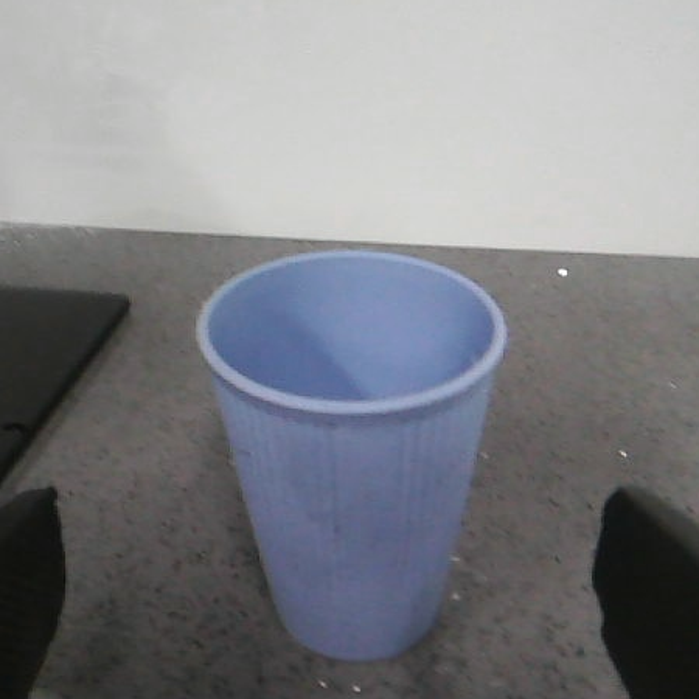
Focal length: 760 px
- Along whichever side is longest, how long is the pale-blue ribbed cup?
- approx. 12.0 centimetres
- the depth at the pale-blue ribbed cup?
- approx. 24.0 centimetres
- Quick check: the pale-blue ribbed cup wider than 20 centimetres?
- no
